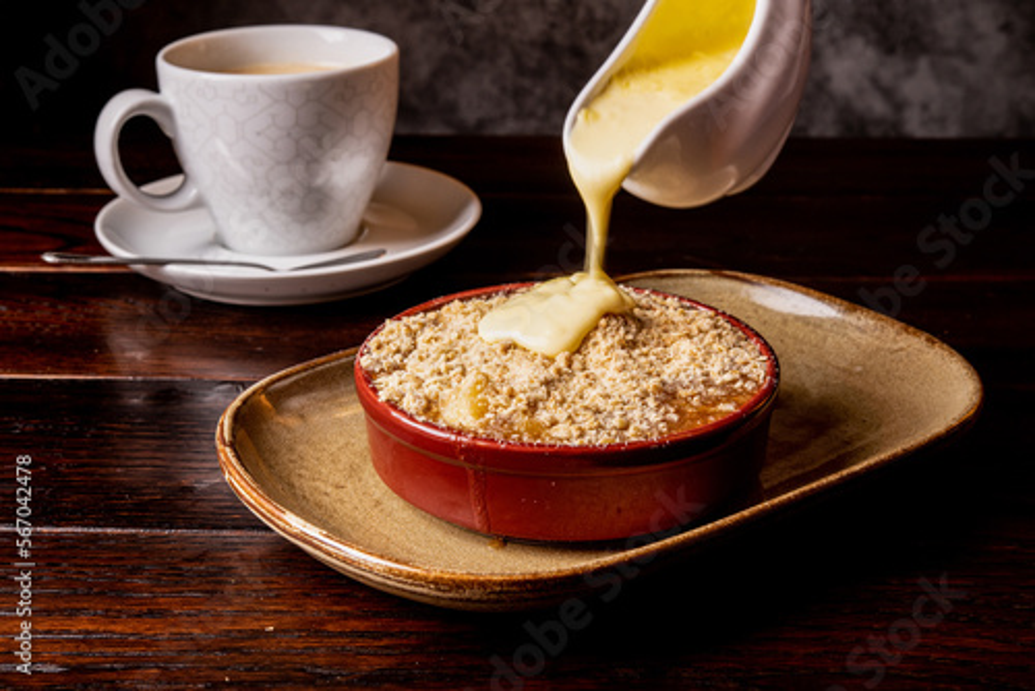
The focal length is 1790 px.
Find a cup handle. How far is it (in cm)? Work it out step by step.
Location: (114, 160)
Edge pixels: (116, 96), (162, 209)
Span in the image = √((162 - 116)² + (209 - 96)²) = 122 px
Actual span ≈ 4.8 cm
Depth = focal length × actual span / span in the image = 1790 × 4.8 / 122 = 70.4 cm
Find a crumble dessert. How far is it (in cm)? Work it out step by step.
Location: (568, 387)
Edge pixels: (365, 371), (766, 375)
Span in the image = √((766 - 365)² + (375 - 371)²) = 401 px
Actual span ≈ 12.2 cm
Depth = focal length × actual span / span in the image = 1790 × 12.2 / 401 = 54.5 cm
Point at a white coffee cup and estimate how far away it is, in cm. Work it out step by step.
Location: (268, 131)
Edge pixels: (96, 147), (394, 121)
Span in the image = √((394 - 96)² + (147 - 121)²) = 299 px
Actual span ≈ 11.6 cm
Depth = focal length × actual span / span in the image = 1790 × 11.6 / 299 = 69.4 cm
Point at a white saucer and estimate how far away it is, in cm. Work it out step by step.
Location: (390, 224)
Edge pixels: (112, 253), (477, 220)
Span in the image = √((477 - 112)² + (253 - 220)²) = 366 px
Actual span ≈ 14.8 cm
Depth = focal length × actual span / span in the image = 1790 × 14.8 / 366 = 72.4 cm
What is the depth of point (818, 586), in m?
0.513
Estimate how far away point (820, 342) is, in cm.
62.5
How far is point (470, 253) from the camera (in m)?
0.736
